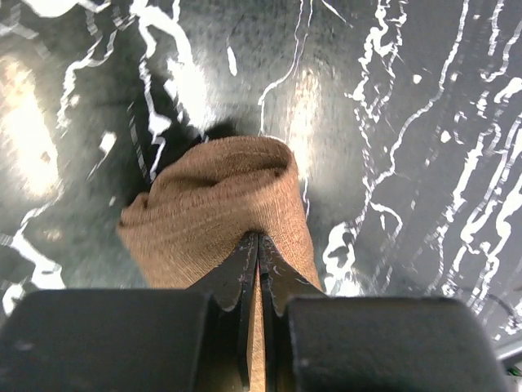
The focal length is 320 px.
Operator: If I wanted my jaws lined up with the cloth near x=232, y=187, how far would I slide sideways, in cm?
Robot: left 1.0 cm
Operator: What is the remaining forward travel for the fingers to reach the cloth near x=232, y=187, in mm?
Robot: approx. 7 mm
